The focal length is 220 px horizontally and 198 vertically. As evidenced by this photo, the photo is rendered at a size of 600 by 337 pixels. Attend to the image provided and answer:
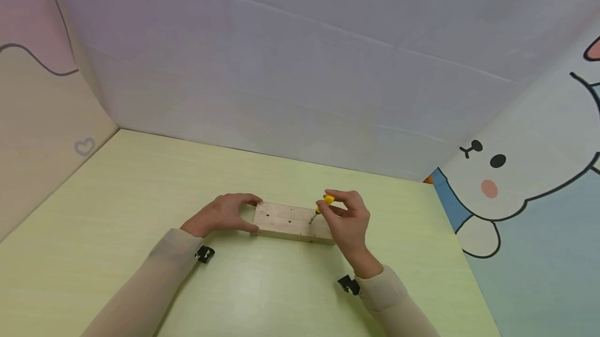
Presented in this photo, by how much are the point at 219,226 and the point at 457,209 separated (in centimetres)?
62.9

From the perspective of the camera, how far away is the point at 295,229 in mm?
500

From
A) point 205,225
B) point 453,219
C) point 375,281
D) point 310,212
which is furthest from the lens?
point 453,219

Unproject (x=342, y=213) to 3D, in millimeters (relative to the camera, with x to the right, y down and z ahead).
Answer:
(82, 98, 439)

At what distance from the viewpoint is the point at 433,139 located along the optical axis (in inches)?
25.24

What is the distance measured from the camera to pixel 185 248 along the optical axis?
370mm

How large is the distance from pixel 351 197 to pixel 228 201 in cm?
25.0

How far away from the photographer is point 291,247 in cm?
50.7

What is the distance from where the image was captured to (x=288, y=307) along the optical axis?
0.425 meters

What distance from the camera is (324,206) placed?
40.0 centimetres

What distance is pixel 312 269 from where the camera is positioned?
0.483m

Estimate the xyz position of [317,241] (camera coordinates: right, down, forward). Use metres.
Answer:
(0.036, 0.185, 0.513)

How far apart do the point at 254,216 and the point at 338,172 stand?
0.327 m

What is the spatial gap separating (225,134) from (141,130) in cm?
24.3

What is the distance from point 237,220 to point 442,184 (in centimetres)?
63.5

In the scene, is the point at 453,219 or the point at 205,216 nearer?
the point at 205,216

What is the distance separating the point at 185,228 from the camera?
40.3 cm

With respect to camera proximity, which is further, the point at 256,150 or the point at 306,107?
the point at 256,150

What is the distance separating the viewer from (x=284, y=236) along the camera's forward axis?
503 millimetres

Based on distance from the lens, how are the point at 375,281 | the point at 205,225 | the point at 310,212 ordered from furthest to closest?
1. the point at 310,212
2. the point at 205,225
3. the point at 375,281

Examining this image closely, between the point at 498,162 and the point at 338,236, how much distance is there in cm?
47.6

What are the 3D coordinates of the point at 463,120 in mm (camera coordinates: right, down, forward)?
(416, -137, 576)
